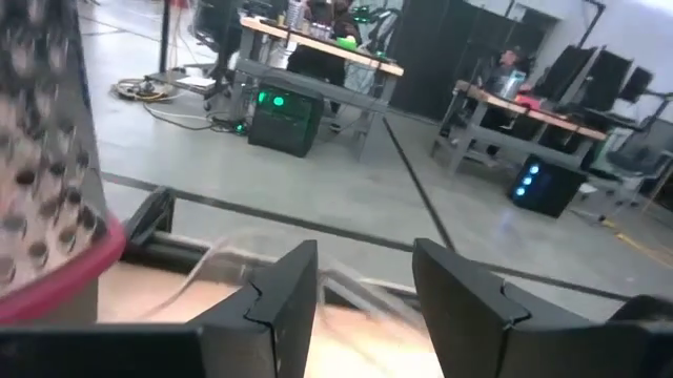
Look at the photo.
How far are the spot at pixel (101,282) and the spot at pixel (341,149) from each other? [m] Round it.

3.2 meters

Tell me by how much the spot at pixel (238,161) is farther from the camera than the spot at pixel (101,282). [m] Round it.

2.3 meters

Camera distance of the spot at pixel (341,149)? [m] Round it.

3.4 meters

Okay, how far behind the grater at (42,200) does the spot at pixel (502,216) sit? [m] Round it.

3.0 meters

